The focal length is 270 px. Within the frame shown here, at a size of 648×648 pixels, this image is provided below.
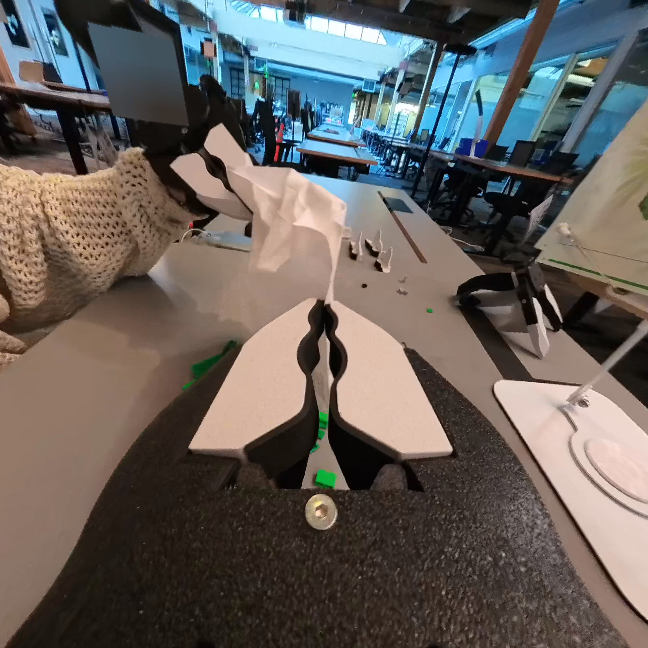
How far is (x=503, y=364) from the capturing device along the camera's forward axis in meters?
0.392

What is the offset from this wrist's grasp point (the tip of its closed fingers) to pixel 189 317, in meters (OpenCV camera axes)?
(-0.185, 0.000, 0.230)

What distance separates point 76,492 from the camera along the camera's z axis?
0.657 feet

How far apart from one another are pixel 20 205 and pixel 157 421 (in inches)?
16.02

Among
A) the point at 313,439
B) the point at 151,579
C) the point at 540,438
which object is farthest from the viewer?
the point at 540,438

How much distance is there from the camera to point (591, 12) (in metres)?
4.073

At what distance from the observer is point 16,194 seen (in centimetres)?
29.9

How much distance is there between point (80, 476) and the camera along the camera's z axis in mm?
209

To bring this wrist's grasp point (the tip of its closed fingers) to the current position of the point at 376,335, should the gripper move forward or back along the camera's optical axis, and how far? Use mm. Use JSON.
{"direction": "back", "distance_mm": 42}

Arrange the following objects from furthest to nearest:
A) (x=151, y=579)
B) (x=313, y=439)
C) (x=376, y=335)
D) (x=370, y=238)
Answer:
(x=370, y=238)
(x=376, y=335)
(x=313, y=439)
(x=151, y=579)

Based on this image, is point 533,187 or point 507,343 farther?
point 533,187

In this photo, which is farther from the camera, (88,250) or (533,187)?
(533,187)

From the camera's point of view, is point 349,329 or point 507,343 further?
point 507,343

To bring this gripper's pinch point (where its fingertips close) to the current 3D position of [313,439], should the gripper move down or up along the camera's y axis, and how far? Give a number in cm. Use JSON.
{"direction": "down", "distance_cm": 4.3}

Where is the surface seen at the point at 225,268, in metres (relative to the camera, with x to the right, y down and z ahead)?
(-0.180, -0.102, 0.496)

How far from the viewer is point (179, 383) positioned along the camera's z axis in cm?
28.7

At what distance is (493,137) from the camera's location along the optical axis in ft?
13.657

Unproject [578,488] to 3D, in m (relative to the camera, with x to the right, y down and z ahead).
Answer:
(0.240, 0.155, 0.256)

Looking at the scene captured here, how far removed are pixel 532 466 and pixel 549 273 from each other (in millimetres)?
3480

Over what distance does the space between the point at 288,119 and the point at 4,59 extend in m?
3.698

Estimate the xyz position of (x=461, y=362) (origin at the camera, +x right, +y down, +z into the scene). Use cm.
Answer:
(19.4, 5.5, 38.3)

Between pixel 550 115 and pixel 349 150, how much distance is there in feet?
15.209

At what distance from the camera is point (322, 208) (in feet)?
0.496

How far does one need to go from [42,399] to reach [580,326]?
2.866 metres

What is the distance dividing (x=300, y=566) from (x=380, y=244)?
2.354 feet

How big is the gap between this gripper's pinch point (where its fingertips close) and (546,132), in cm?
714.5

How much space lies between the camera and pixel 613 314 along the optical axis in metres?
2.312
